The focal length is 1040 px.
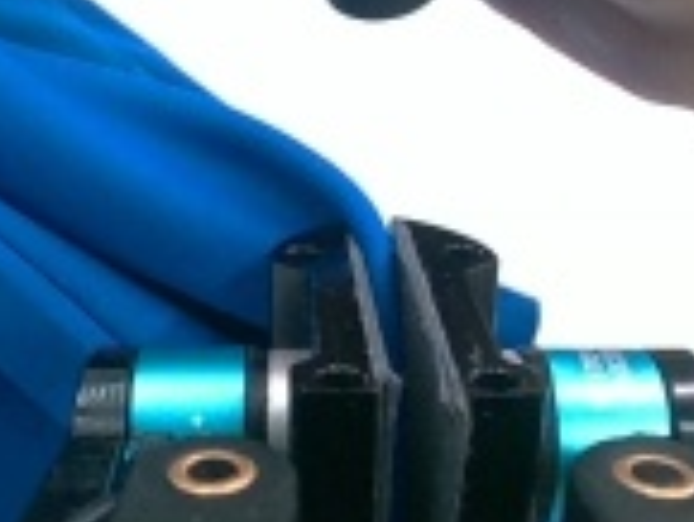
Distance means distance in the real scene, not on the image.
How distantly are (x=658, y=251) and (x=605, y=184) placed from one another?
0.087 ft

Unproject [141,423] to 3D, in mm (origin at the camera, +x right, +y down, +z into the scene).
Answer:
(-18, 14, 88)

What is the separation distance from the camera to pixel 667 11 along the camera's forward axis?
0.163m

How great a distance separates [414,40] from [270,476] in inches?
10.64

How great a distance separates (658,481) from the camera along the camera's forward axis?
78 millimetres

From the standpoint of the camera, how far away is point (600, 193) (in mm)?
326

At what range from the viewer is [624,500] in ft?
0.240

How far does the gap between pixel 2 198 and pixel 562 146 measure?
0.224 m

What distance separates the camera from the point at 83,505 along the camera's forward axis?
0.255 ft

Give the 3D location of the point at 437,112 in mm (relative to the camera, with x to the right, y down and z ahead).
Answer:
(26, -44, 312)

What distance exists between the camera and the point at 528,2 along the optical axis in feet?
0.612

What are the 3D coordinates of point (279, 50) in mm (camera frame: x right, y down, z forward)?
(-19, -59, 295)

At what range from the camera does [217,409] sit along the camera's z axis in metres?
0.089

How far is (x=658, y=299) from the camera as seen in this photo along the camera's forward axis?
1.009ft

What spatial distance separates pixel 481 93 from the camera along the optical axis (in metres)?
0.328
